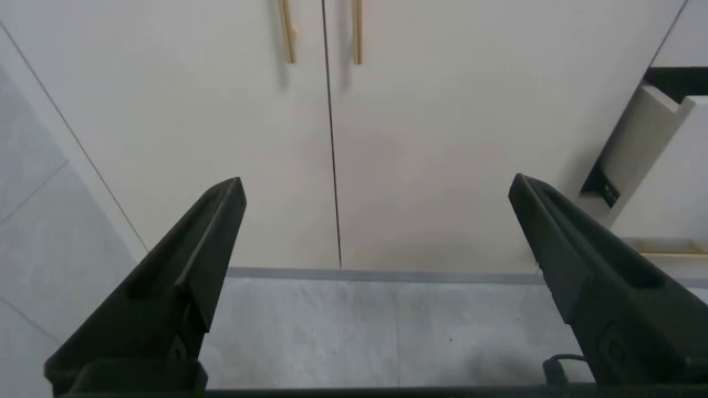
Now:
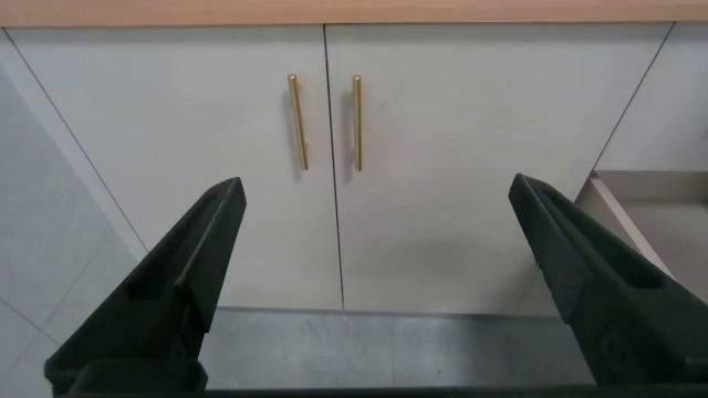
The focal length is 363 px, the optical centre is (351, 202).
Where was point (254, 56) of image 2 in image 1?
out of view
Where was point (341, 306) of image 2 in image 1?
[338, 266]
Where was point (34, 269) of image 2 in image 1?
out of view
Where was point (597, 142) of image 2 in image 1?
[657, 26]
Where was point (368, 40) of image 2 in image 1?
out of view
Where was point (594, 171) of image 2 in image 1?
[649, 74]
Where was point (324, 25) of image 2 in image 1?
out of view
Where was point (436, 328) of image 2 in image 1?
[446, 294]
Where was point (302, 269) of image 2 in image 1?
[292, 215]
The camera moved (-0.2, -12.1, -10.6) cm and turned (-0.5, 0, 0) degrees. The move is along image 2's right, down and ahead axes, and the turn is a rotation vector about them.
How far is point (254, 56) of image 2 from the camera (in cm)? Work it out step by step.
Same point in image 1: out of view, so can't triangulate
Estimated depth ≈ 43.8 cm
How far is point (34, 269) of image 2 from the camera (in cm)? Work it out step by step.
Same point in image 1: out of view, so can't triangulate
Estimated depth ≈ 52.3 cm
